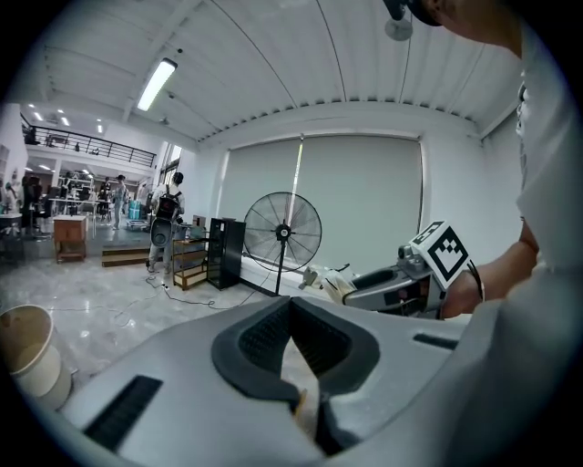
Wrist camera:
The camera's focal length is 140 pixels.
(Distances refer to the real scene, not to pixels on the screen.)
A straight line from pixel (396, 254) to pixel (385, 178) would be 100 centimeters long.
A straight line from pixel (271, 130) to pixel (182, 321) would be 297 centimeters long.
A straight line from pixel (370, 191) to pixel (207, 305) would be 255 centimeters long.
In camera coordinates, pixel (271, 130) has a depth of 210 centimeters.
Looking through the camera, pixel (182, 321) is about 105 centimeters away.
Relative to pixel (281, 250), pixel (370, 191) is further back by 24 centimeters.
